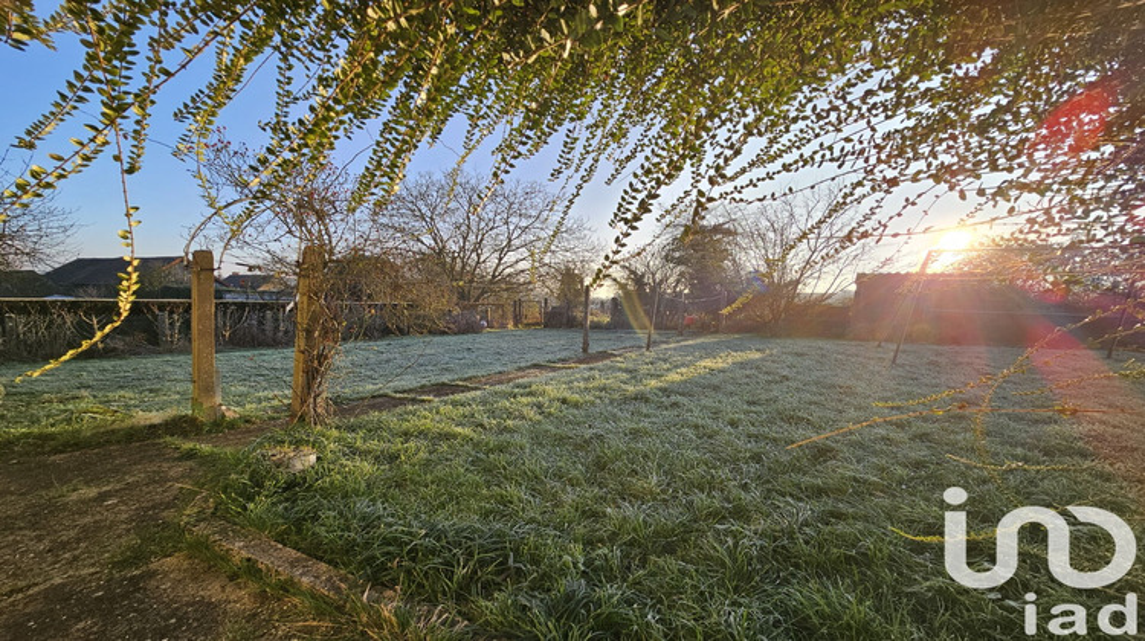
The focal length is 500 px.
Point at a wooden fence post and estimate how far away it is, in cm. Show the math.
Pixel: (306, 334)
Edges: (298, 420), (310, 246)
Size in pixels = √((310 - 298)² + (420 - 246)²) = 174 px
True size ≈ 162.5 cm
Distance = focal length · true size / size in pixels = 500 · 162.5 / 174 = 467.0 cm
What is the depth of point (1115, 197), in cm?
236.8
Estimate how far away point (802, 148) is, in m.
2.415
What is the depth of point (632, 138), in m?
2.410
